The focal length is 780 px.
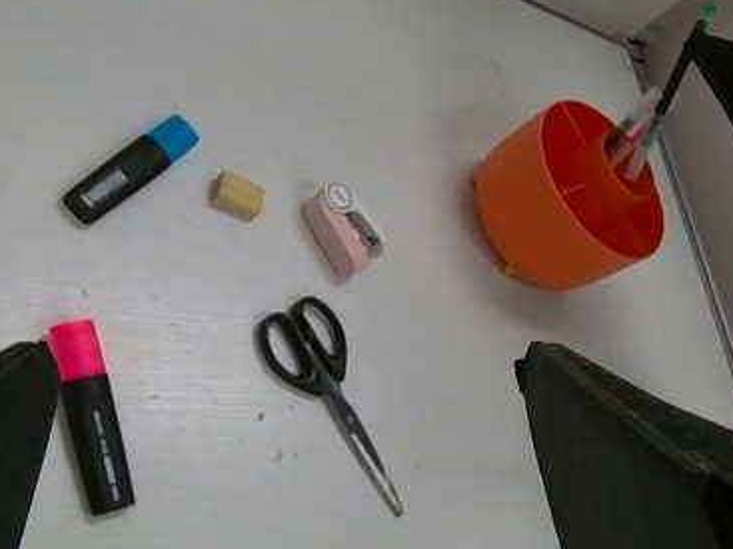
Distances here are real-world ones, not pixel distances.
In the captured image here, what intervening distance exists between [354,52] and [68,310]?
36.0 centimetres

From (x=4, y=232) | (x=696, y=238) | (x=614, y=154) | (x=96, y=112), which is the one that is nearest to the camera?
(x=4, y=232)

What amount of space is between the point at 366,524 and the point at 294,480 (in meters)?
0.058

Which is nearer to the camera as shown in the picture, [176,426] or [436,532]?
[176,426]

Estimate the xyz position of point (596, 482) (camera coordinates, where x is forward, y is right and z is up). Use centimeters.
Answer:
(11.5, 3.3, -3.0)

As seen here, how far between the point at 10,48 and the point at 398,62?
34.7 cm

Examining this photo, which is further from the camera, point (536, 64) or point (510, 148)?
point (536, 64)

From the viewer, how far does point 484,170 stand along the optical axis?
0.679 m

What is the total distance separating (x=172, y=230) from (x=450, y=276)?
0.239 metres

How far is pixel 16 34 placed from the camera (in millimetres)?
486

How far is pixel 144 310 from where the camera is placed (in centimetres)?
46.5

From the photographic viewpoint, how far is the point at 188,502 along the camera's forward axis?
1.425ft

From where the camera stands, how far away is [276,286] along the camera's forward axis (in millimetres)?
530

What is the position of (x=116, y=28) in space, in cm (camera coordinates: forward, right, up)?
(53.5, -17.5, 17.2)

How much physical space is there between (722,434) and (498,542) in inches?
19.33

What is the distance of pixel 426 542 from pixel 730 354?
0.488m

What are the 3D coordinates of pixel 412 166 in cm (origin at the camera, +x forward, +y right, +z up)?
(66.4, 3.8, 9.1)

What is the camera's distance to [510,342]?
0.649 m

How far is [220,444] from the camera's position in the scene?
1.509 ft

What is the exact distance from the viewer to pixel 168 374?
1.502 feet

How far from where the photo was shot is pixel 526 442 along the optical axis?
615mm

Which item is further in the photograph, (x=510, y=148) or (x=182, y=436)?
(x=510, y=148)

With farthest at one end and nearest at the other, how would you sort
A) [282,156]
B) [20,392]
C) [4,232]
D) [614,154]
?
[614,154]
[282,156]
[4,232]
[20,392]
